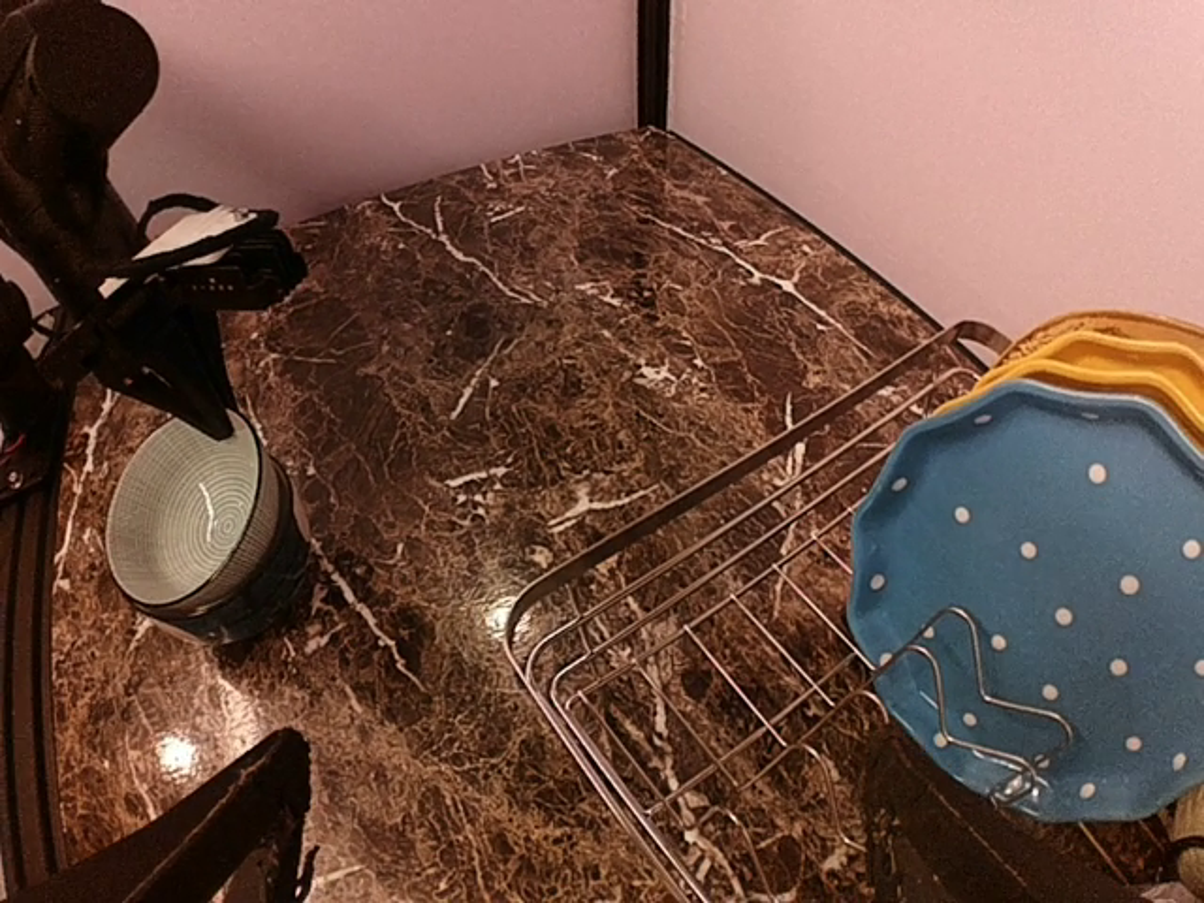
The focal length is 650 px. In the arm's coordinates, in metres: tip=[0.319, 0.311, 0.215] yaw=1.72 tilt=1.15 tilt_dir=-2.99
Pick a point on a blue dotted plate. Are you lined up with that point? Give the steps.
Blue dotted plate: pixel (1039, 508)
Spot straight below the gripper: (594, 865)
Error right in the picture ≈ 0.173 m
Error up in the picture ≈ 0.094 m
Picture right, in the arm's axes = (cos(yaw), sin(yaw)) = (cos(1.72), sin(1.72)) = (-0.149, 0.989)
Picture up, in the arm's axes = (-sin(yaw), cos(yaw)) = (-0.989, -0.149)
Move = error right * picture right + error up * picture up = 0.173 * (-0.149, 0.989) + 0.094 * (-0.989, -0.149) = (-0.119, 0.157) m
Goal = tip + move = (0.319, 0.311) + (-0.119, 0.157) = (0.200, 0.468) m
Distance to move = sqrt((-0.119)^2 + 0.157^2) = 0.197 m
Lined up (within 0.02 m)? 0.197 >= 0.02, so no
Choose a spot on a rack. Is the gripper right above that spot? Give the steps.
Rack: pixel (687, 657)
Spot straight below the gripper: (594, 865)
Error right in the picture ≈ 0.048 m
Error up in the picture ≈ 0.104 m
Picture right, in the arm's axes = (cos(yaw), sin(yaw)) = (cos(1.72), sin(1.72)) = (-0.149, 0.989)
Picture up, in the arm's axes = (-sin(yaw), cos(yaw)) = (-0.989, -0.149)
Move = error right * picture right + error up * picture up = 0.048 * (-0.149, 0.989) + 0.104 * (-0.989, -0.149) = (-0.110, 0.032) m
Goal = tip + move = (0.319, 0.311) + (-0.110, 0.032) = (0.209, 0.343) m
Distance to move = sqrt((-0.110)^2 + 0.032^2) = 0.115 m
Lined up (within 0.02 m)? 0.115 >= 0.02, so no
